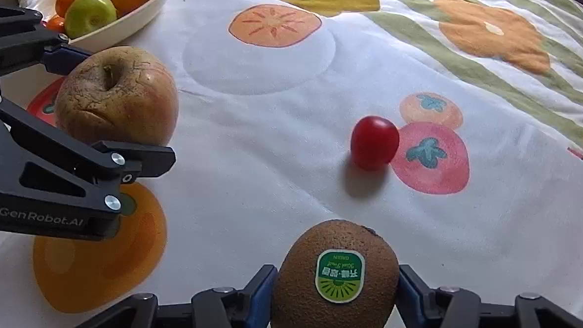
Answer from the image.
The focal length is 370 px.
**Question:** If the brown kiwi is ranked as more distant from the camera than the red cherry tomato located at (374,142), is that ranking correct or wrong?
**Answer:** Wrong

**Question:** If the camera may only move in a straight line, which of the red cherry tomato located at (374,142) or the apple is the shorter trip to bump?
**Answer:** The apple

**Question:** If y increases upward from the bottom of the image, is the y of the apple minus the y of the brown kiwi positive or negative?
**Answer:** Positive

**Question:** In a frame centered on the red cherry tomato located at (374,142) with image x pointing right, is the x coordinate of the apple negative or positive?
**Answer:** Negative

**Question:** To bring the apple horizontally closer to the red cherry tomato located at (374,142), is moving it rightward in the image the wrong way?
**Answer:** No

